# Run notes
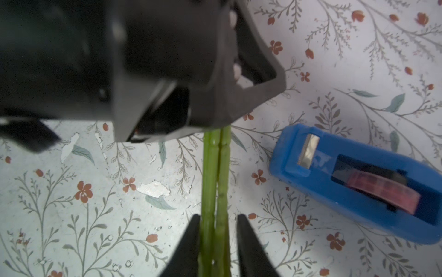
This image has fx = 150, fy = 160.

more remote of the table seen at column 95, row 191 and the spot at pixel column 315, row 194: The table seen at column 95, row 191.
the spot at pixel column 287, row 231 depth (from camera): 15 centimetres.
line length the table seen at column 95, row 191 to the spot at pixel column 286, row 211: 19 centimetres.
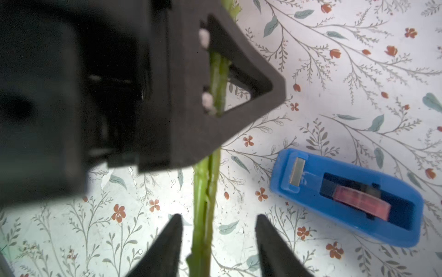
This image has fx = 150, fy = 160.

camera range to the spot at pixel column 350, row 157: 19 centimetres.
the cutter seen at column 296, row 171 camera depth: 15 centimetres.
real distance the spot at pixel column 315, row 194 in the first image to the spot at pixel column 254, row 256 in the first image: 9 centimetres.
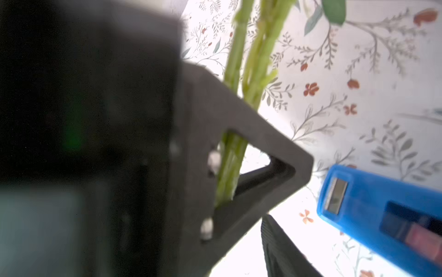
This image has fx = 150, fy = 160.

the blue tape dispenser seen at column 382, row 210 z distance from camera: 11 centimetres.
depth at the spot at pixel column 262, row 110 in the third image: 22 centimetres.
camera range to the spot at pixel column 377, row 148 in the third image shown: 14 centimetres.
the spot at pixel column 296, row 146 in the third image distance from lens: 6 centimetres.
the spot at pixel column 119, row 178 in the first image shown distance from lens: 16 centimetres.
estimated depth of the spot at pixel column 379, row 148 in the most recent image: 14 centimetres.
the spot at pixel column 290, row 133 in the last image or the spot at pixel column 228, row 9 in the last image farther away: The spot at pixel column 228, row 9 in the last image.
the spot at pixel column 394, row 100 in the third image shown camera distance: 14 centimetres.
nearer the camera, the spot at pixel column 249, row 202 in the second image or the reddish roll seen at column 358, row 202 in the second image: The reddish roll seen at column 358, row 202 in the second image.
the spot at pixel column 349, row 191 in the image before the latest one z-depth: 14 centimetres.
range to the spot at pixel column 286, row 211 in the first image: 16 centimetres.
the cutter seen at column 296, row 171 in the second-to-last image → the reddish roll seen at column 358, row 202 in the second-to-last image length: 5 centimetres.
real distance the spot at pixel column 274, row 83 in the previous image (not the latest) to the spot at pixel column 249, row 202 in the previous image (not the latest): 14 centimetres.
